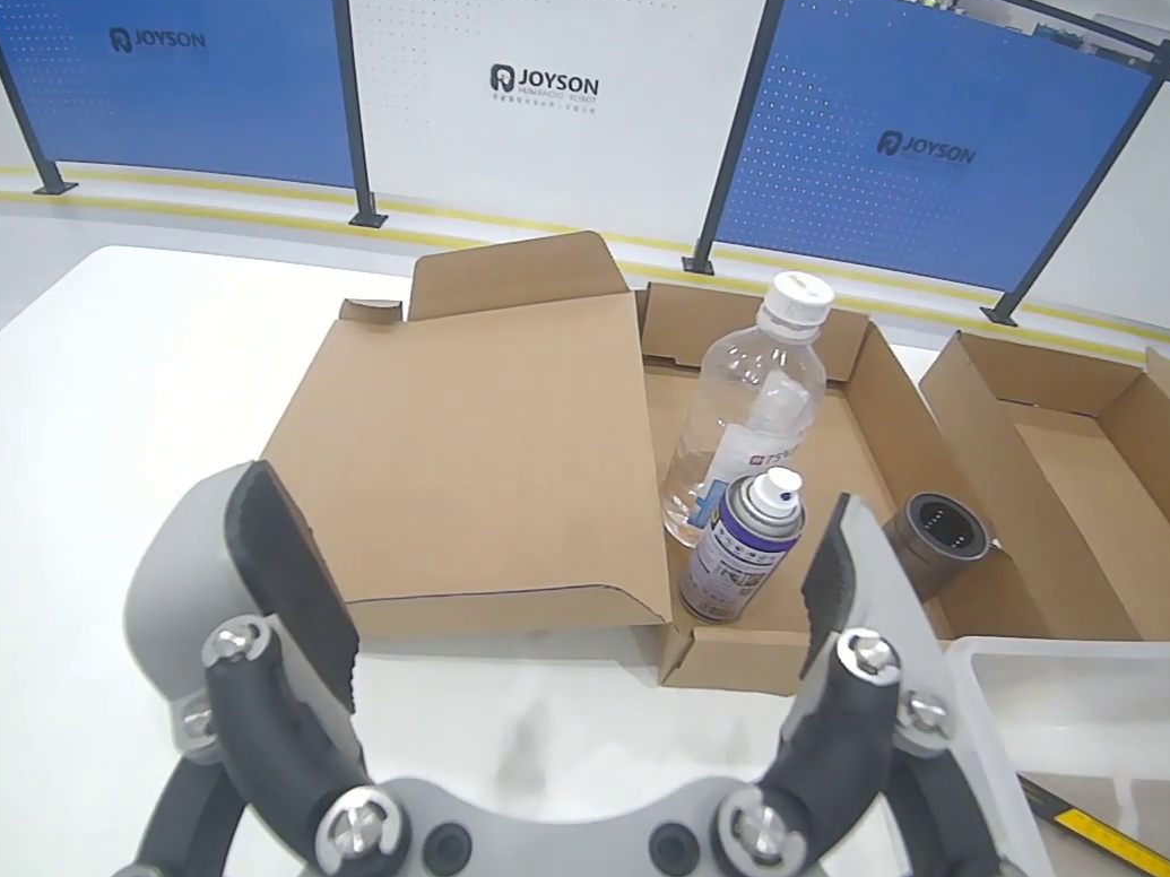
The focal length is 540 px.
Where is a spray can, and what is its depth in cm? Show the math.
Location: (744, 546)
Edges: (710, 521), (779, 564)
Size in the image = √((779 − 710)² + (564 − 521)²) = 81 px
True size ≈ 4.1 cm
Distance from the camera = focal length × true size / size in the image = 540 × 4.1 / 81 = 27.3 cm
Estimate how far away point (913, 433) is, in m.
0.408
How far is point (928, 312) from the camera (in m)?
2.277
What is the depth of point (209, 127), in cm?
211.1
